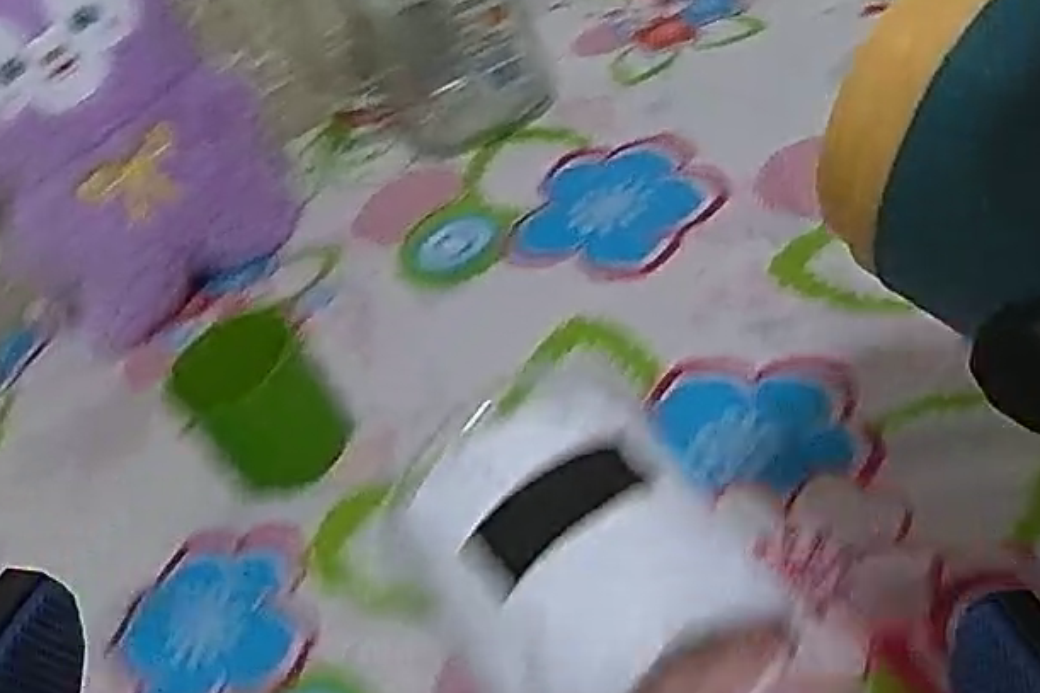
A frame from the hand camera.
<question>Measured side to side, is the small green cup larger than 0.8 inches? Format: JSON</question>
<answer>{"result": true}</answer>
